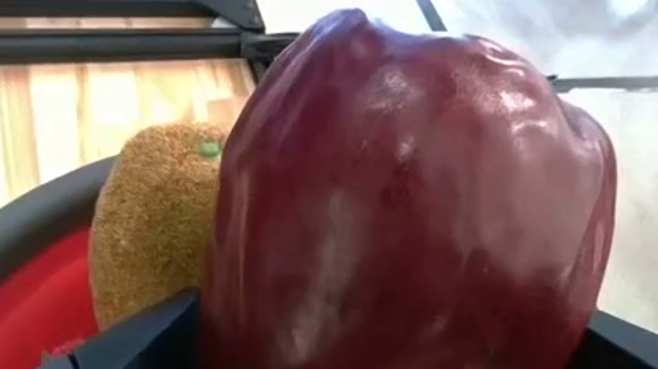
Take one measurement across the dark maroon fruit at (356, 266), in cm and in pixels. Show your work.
Actual size ≈ 6.0 cm
Opposite edges: (212, 246), (597, 300)
Size in pixels = sqrt((597 - 212)^2 + (300 - 246)^2) = 389 px
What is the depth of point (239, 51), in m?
0.475
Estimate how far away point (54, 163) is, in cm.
38.2
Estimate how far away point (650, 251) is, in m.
1.767
